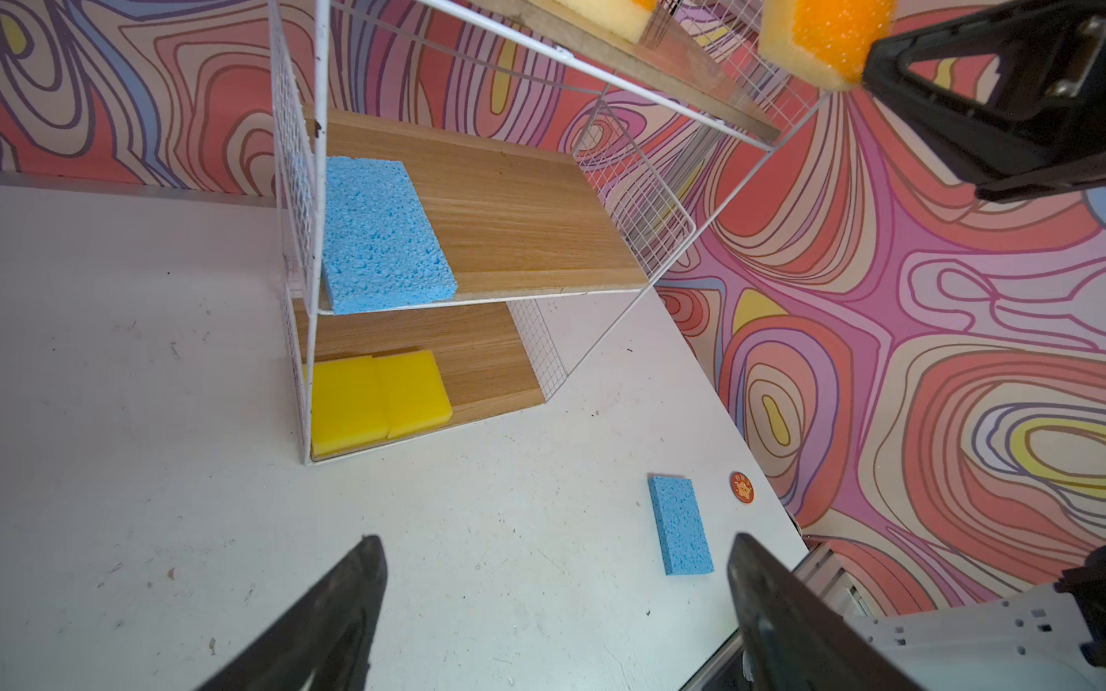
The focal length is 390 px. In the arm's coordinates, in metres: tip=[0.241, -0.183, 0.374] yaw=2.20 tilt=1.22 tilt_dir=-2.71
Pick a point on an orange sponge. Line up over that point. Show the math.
Orange sponge: pixel (819, 37)
Going straight down, the gripper lands at: (357, 657)
Error right in the image ≈ 0.069 m
Error up in the image ≈ 0.170 m
Image right, in the arm's axes = (cos(yaw), sin(yaw)) = (cos(2.20), sin(2.20)) = (-0.589, 0.808)
Image up, in the arm's axes = (-sin(yaw), cos(yaw)) = (-0.808, -0.589)
Move = error right × image right + error up × image up = 0.069 × (-0.589, 0.808) + 0.170 × (-0.808, -0.589) = (-0.178, -0.044) m
New position = tip + move = (0.241, -0.183) + (-0.178, -0.044) = (0.063, -0.227) m
Distance to move = √((-0.178)² + (-0.044)²) = 0.183 m
Already lined up (within 0.02 m)? 0.183 ≥ 0.02, so no
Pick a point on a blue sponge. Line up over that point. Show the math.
Blue sponge: pixel (386, 267)
Going straight down, the gripper lands at: (357, 657)
Error right in the image ≈ -0.067 m (as if seen from straight overhead; perspective puts the point's pixel right of the landing spot)
Error up in the image ≈ 0.169 m
Image right, in the arm's axes = (cos(yaw), sin(yaw)) = (cos(2.20), sin(2.20)) = (-0.589, 0.808)
Image up, in the arm's axes = (-sin(yaw), cos(yaw)) = (-0.808, -0.589)
Move = error right × image right + error up × image up = -0.067 × (-0.589, 0.808) + 0.169 × (-0.808, -0.589) = (-0.097, -0.154) m
New position = tip + move = (0.241, -0.183) + (-0.097, -0.154) = (0.144, -0.337) m
Distance to move = √((-0.097)² + (-0.154)²) = 0.182 m
Already lined up (within 0.02 m)? 0.182 ≥ 0.02, so no
